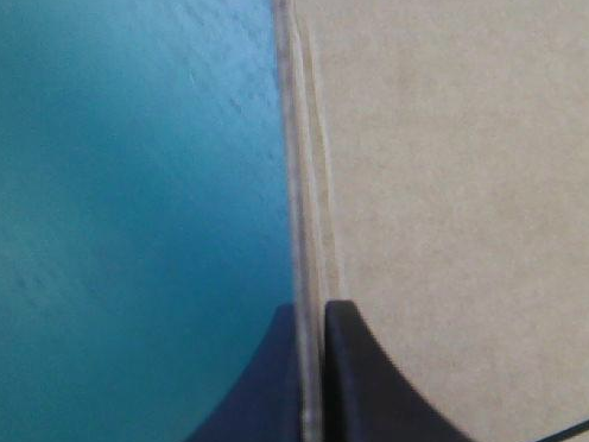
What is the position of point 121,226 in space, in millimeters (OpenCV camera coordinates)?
(-87, 3, 299)

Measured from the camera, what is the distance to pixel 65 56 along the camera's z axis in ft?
1.017

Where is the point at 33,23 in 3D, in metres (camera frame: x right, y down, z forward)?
(-0.138, -0.105, 0.314)

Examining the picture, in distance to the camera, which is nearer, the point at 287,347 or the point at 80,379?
the point at 287,347

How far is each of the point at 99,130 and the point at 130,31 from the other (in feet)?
0.177

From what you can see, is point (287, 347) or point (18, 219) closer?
point (287, 347)

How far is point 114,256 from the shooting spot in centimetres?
29.9

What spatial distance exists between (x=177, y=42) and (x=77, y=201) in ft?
0.316

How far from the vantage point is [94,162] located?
0.304 m

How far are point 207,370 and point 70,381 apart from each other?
69 mm

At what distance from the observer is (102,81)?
1.005 ft

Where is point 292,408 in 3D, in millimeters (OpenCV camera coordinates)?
(0, 25, 80)

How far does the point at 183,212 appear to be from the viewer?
0.964 ft

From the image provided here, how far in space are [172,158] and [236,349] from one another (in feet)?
0.327

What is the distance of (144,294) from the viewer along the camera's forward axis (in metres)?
0.294

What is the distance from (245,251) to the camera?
0.287m

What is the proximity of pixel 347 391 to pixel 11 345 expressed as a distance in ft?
0.874

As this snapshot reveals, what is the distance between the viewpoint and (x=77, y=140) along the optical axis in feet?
1.005

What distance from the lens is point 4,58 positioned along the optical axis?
31.5cm

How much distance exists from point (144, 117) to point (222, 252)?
81 mm
